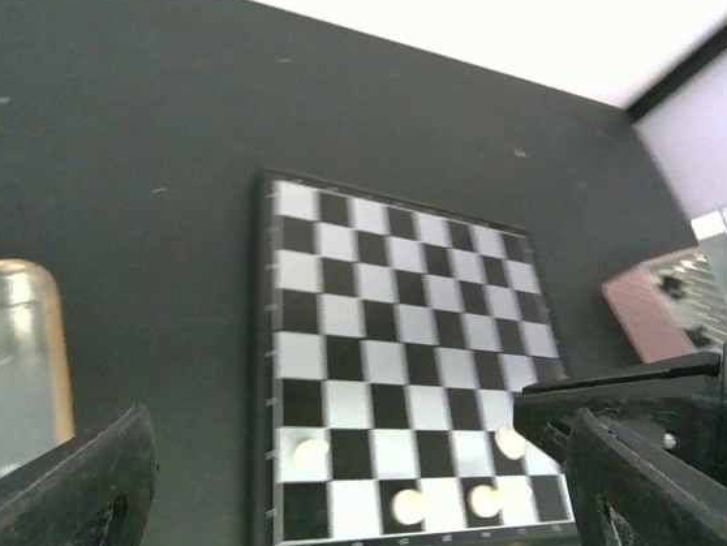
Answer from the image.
Determine whether the cream-white pawn near 408,506 or the board near 403,321 is closer to the gripper's fingertip.
Options: the board | the cream-white pawn
=> the cream-white pawn
